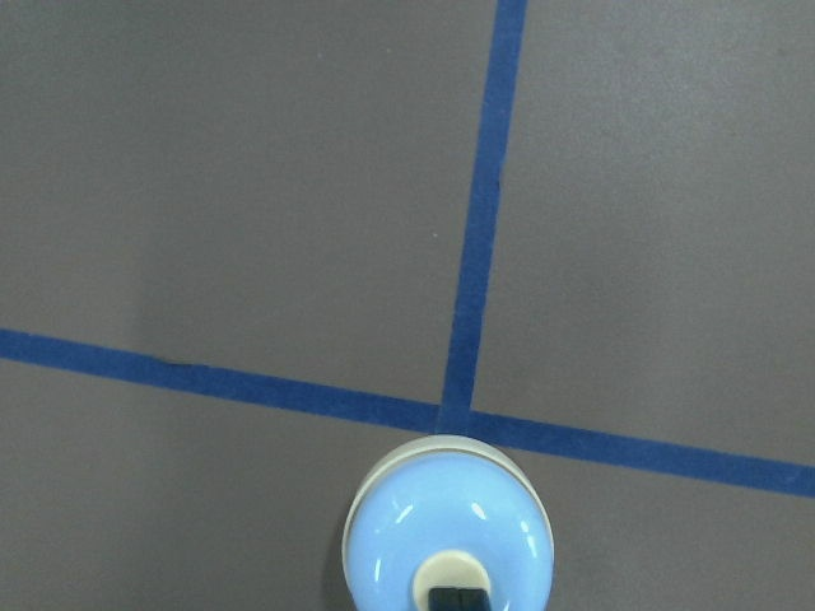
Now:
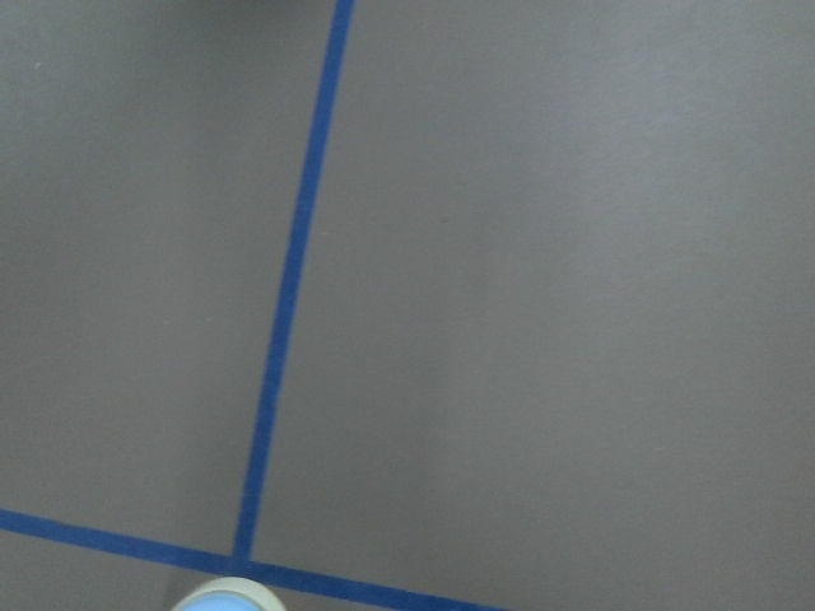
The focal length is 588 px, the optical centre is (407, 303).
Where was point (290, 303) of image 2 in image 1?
[517, 24]
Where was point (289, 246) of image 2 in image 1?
out of view
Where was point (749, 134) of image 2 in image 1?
out of view
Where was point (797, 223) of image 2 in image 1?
out of view
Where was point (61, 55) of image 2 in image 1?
out of view
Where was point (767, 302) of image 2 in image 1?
out of view
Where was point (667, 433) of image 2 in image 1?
out of view
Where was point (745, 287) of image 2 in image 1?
out of view
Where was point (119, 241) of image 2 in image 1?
out of view
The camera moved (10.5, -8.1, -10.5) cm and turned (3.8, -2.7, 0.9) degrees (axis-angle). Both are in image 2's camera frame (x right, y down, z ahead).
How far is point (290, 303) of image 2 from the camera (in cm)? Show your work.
Match in image 1: (517, 24)
Lens distortion: small
Without the rotation = (517, 24) rotated by (-3.8, 2.7, -0.9) degrees = (538, 66)
Parallax in x = 538 − 290 = 248 px
Pixels from centre = 538 − 407 = 131 px
Depth = (focal length × move right − pixels from centre × move ahead) ÷ parallax = (588 × 10.5 − 131 × (-10.5)) ÷ 248 = (6174 − (-1375.5)) ÷ 248 = 7549.5 ÷ 248 = 30.4 cm
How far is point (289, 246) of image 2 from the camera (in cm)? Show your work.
Match in image 1: out of view, so can't triangulate
Estimated depth ≈ 30.9 cm
